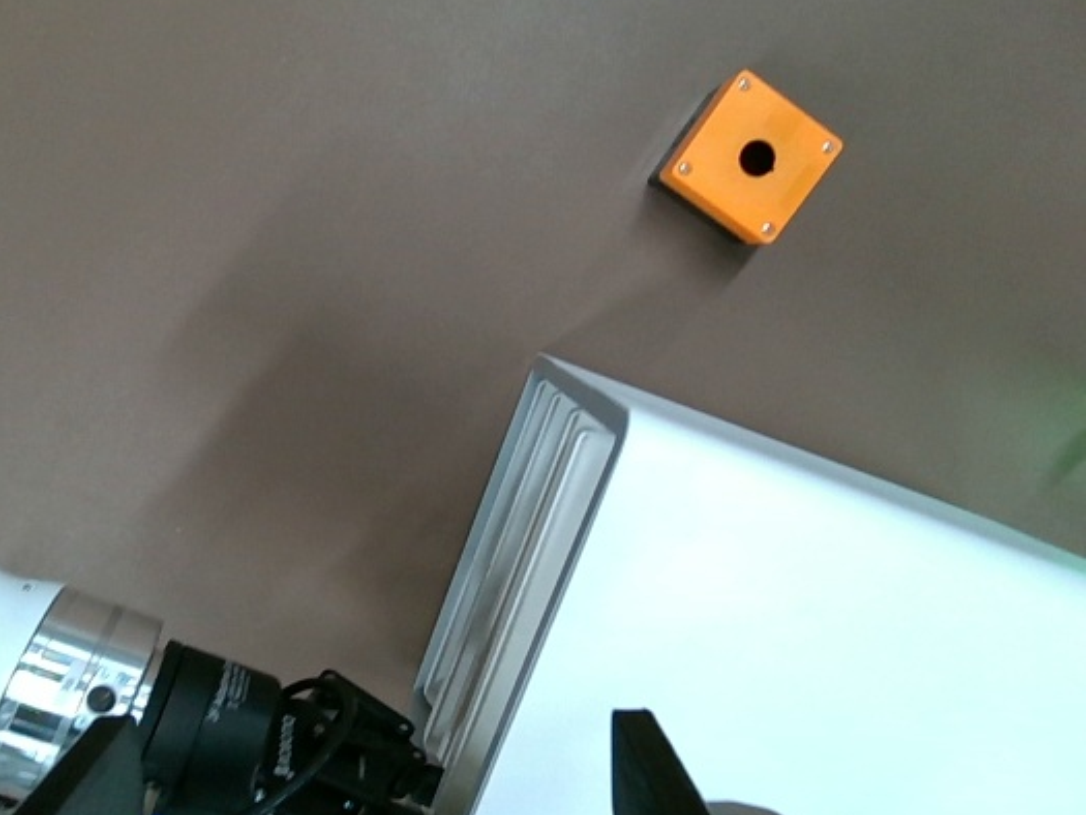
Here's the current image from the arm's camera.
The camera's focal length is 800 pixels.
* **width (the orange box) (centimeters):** 8
